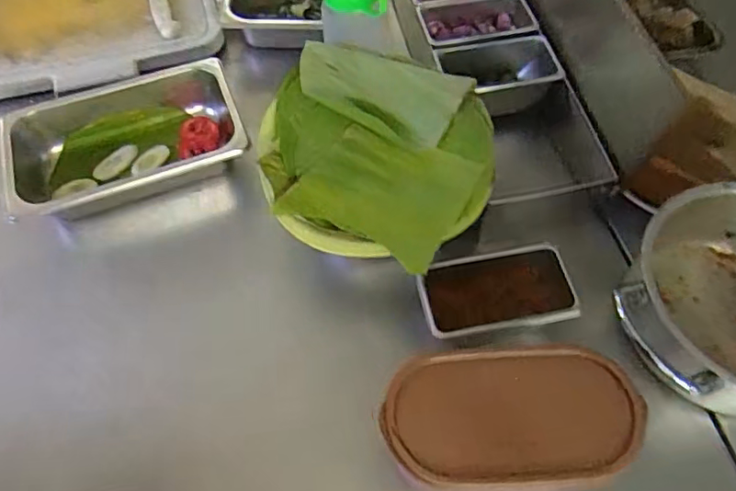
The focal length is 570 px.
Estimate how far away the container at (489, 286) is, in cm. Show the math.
Edges: (422, 306), (570, 280)
Real size ≈ 14.8 cm
Apparent size = √((570 − 422)² + (306 − 280)²) = 150 px
Depth = focal length × real size / apparent size = 570 × 14.8 / 150 = 56.2 cm
